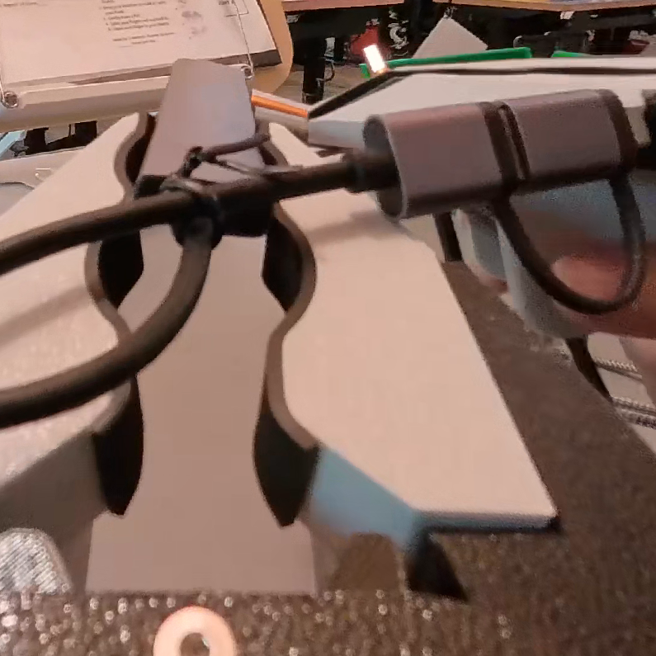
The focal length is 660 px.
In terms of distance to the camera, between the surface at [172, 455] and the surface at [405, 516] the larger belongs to the surface at [172, 455].
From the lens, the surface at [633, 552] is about 0.072 meters away.
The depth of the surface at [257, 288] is 0.403 meters.
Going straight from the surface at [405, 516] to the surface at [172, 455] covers 0.219 meters.
